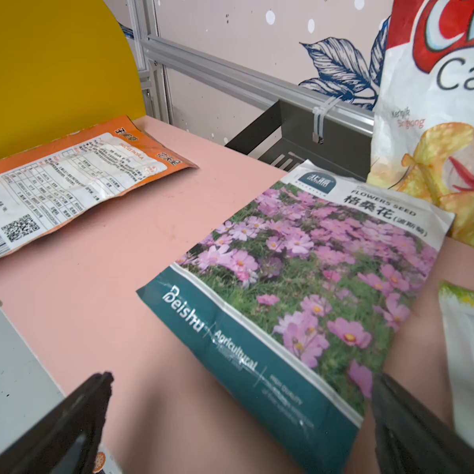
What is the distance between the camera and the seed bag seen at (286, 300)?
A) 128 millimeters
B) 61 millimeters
A
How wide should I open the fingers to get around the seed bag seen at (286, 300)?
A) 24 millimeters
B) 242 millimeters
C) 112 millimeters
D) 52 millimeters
C
